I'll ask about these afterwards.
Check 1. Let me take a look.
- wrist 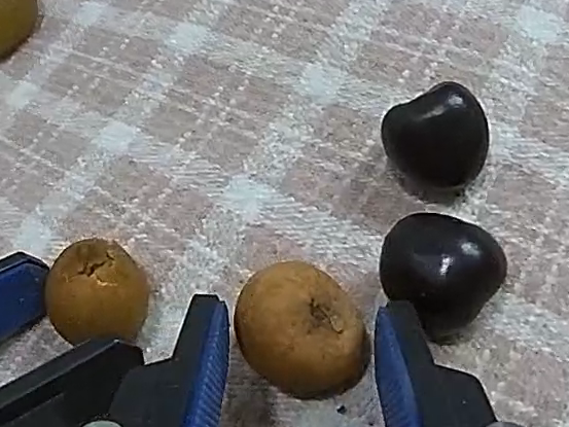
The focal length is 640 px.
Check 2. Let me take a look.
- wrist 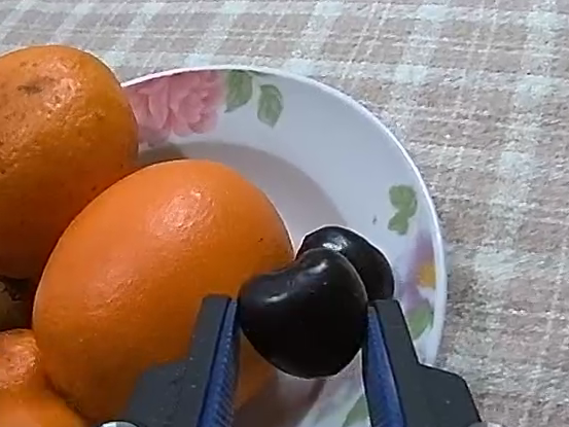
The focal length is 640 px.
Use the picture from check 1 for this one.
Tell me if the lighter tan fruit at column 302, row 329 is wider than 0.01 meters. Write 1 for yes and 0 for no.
1

